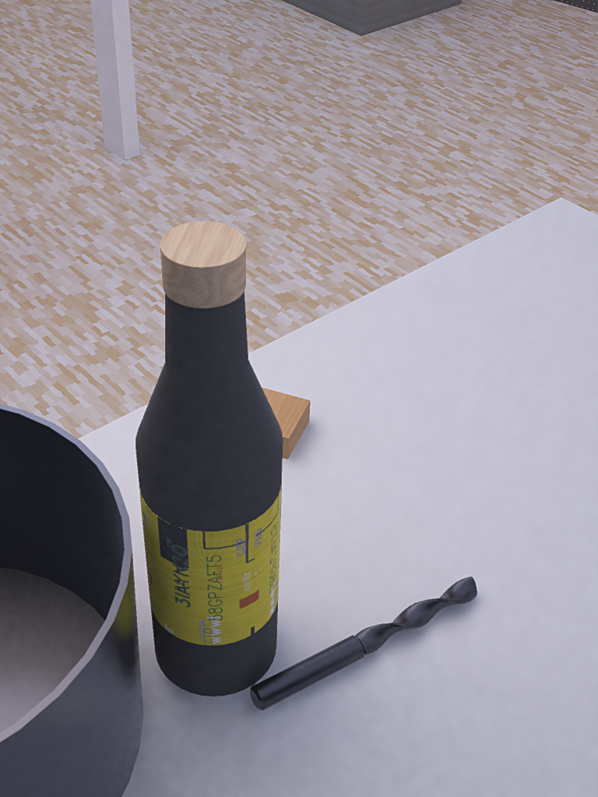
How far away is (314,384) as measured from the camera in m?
0.67

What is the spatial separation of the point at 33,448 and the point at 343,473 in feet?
0.65

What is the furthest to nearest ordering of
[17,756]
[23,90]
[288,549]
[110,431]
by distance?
[23,90]
[110,431]
[288,549]
[17,756]

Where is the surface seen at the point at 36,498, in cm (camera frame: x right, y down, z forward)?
(-12.6, 4.8, 49.9)

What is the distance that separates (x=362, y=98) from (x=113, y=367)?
123.8 cm

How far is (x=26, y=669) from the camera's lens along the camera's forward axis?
0.49 metres

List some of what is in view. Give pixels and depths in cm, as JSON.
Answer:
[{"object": "bottle", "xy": [210, 475], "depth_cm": 40.0}]

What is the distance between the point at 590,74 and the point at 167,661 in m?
2.73

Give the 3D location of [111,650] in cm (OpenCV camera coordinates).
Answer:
(-7.0, 9.4, 38.9)

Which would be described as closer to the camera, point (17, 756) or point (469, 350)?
point (17, 756)

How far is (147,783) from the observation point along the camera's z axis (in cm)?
45.7

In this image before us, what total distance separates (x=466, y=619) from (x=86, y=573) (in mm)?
192

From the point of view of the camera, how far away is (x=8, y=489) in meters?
0.50

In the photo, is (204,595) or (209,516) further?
(204,595)

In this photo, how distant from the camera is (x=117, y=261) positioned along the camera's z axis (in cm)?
209.0

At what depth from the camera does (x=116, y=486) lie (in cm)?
43.4

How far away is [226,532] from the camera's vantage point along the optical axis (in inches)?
16.50

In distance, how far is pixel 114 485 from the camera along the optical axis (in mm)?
435
